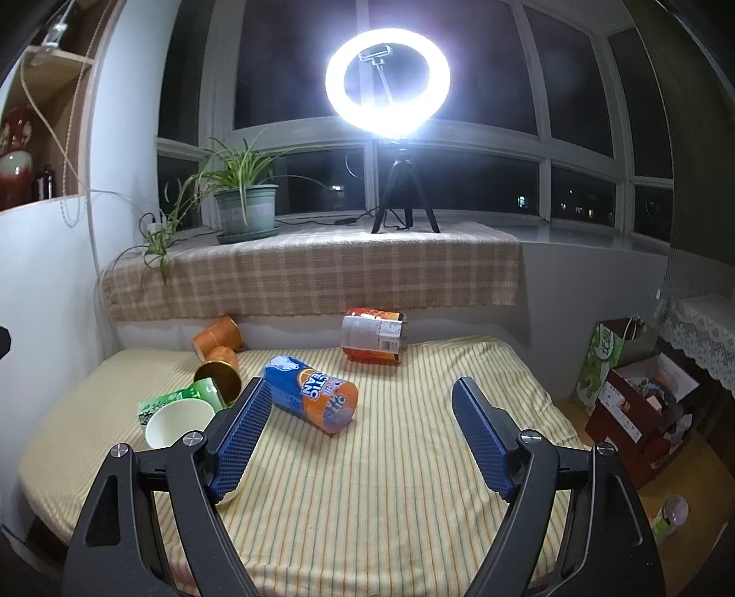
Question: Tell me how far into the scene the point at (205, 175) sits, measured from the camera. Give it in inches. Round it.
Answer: 19 inches

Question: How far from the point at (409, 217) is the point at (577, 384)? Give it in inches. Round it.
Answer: 25 inches

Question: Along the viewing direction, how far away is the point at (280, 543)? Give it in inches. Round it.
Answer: 7 inches

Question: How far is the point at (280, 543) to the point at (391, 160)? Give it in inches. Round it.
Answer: 49 inches

